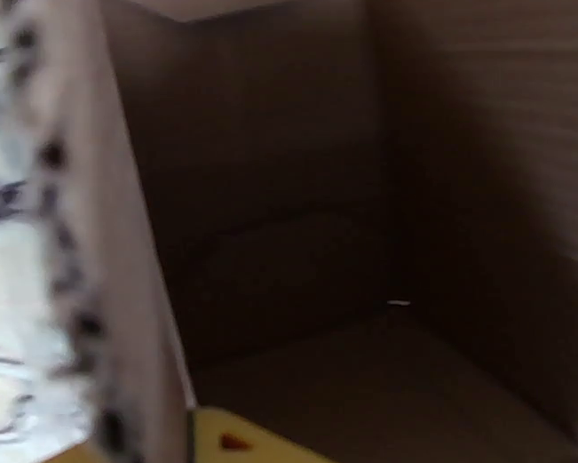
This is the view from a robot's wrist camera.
Input: Has the spot at pixel (296,299) got more than 100 millimetres of space between it and the camera?
Output: Yes
Input: Estimate depth: the spot at pixel (269,301). In mm, please.
Output: 278 millimetres
Input: What's the depth to the spot at pixel (336,173), in mm?
Output: 275 millimetres
Input: How far does the camera sit from the spot at pixel (375,239), in mm?
Output: 288 millimetres
